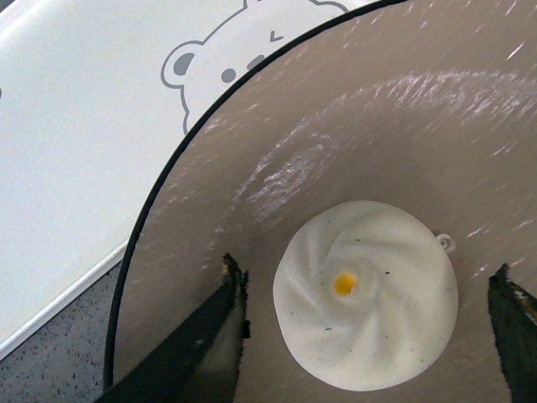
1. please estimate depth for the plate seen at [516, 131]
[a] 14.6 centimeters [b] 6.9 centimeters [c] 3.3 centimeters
[a]
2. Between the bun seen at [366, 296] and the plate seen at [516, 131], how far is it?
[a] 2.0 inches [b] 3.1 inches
[b]
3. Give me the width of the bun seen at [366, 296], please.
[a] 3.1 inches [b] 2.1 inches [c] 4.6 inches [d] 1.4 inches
[b]
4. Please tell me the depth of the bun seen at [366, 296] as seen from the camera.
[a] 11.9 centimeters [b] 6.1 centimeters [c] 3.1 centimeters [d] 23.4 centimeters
[a]
